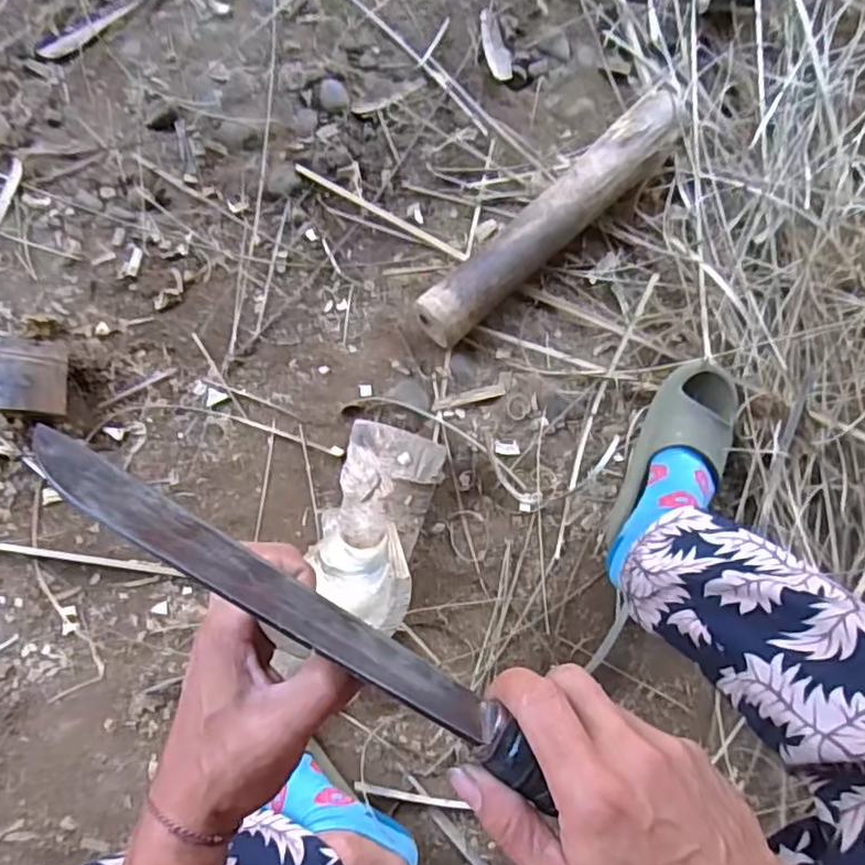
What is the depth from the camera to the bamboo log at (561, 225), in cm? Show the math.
Opposite edges: (425, 333), (683, 100)
True size parallel to the image plane ~ 40.7 cm
Apparent size = sqrt((683 - 425)**2 + (333 - 100)**2) = 348 px
Focal length ~ 680 px
Distance = focal length * true size / apparent size = 680 * 40.7 / 348 = 79.5 cm
